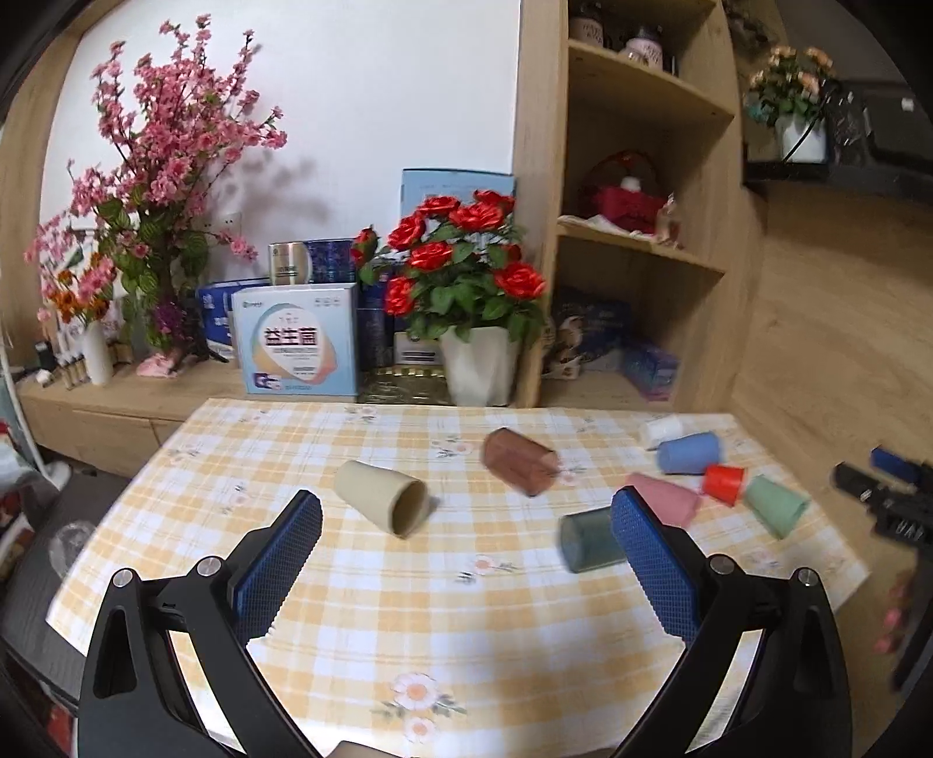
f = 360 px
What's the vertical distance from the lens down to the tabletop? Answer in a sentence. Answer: It's 33.0 cm up.
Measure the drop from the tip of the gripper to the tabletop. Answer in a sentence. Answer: I'd estimate 24.3 cm.
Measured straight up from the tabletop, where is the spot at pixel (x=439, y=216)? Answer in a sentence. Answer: Its height is 34.9 cm.
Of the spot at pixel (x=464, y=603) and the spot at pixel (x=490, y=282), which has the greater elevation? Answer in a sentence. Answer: The spot at pixel (x=490, y=282) is higher.
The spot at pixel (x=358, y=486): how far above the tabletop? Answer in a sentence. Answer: It's 5.2 cm up.
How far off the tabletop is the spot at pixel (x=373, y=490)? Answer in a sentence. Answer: It's 5.9 cm up.
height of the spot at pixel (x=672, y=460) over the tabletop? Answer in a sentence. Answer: It's 3.4 cm up.
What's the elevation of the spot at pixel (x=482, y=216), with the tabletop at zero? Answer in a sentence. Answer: Its height is 35.1 cm.
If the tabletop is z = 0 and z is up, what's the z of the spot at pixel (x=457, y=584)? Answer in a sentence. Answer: It's 0.0 cm up.
